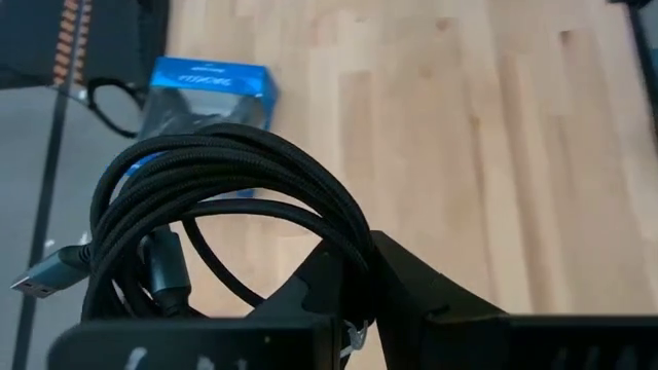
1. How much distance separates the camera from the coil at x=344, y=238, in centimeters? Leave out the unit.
9.0
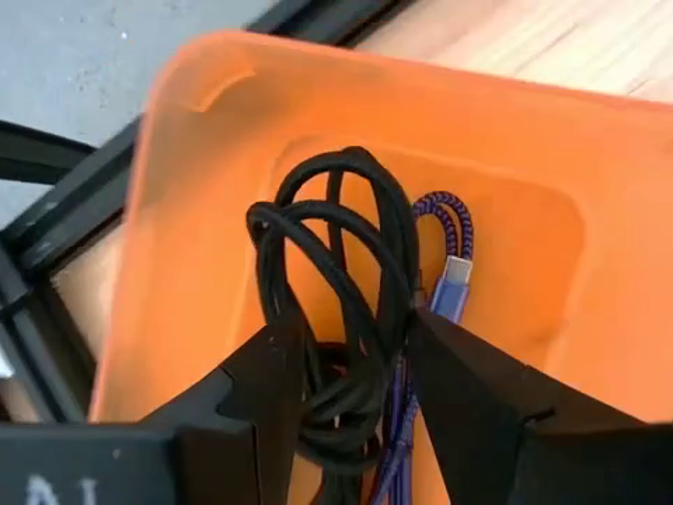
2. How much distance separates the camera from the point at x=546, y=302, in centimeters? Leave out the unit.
14.9
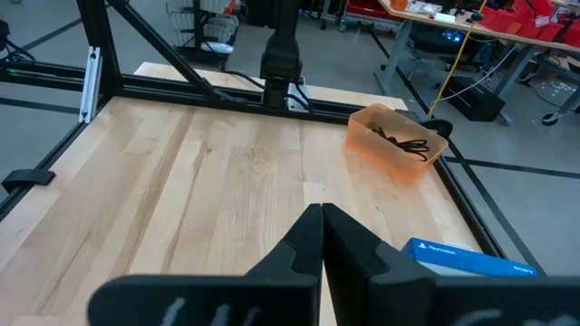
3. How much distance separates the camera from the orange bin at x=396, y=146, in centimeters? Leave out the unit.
57.0
